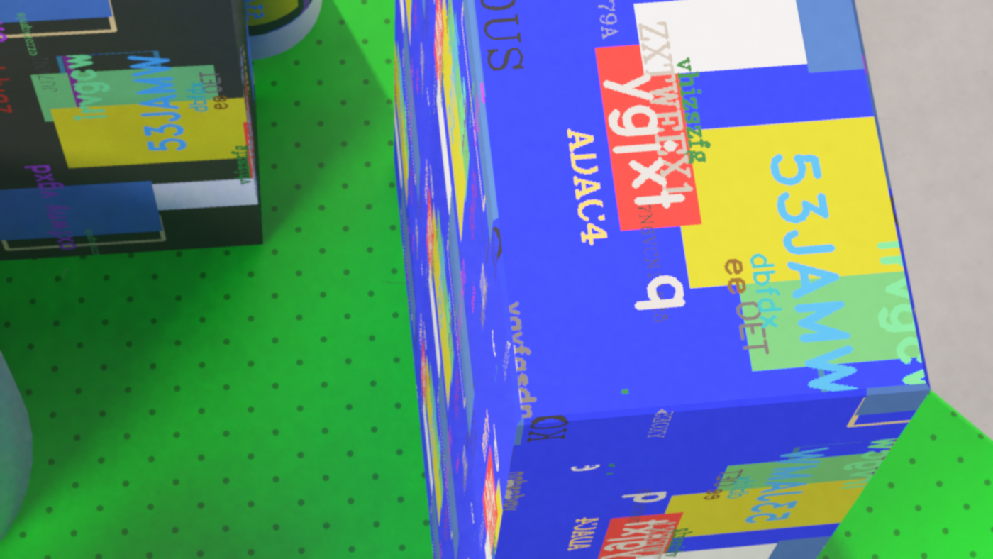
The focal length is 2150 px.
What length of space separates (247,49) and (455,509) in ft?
0.612

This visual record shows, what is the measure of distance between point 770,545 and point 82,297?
1.019 feet

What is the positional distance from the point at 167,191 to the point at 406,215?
0.224ft

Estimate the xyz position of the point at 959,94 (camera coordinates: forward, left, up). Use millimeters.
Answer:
(1660, -357, 142)

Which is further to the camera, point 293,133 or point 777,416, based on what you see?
point 293,133

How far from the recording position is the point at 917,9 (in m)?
1.688

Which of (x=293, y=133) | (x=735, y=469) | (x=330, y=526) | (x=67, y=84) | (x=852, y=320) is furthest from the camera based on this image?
(x=293, y=133)

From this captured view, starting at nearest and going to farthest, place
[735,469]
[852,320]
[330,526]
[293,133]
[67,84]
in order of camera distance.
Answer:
[852,320] < [735,469] < [67,84] < [330,526] < [293,133]

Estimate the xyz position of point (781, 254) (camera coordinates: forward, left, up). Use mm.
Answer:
(322, -43, 4)

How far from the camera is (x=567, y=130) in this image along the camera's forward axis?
328 mm

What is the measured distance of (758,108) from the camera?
33.1 centimetres

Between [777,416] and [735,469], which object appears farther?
[735,469]

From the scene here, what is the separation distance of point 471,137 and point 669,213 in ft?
0.142

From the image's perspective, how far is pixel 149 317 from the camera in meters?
0.641

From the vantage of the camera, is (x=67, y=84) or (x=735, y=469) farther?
(x=67, y=84)

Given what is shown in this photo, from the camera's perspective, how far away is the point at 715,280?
1.049 feet

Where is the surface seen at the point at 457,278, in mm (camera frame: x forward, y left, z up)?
(415, 8, 0)

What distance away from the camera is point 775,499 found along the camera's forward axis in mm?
361

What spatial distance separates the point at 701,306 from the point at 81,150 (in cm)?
30.3

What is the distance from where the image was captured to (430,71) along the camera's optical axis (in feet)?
1.457

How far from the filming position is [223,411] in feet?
2.069

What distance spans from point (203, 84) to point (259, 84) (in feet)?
0.390

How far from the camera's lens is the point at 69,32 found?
1.721 ft
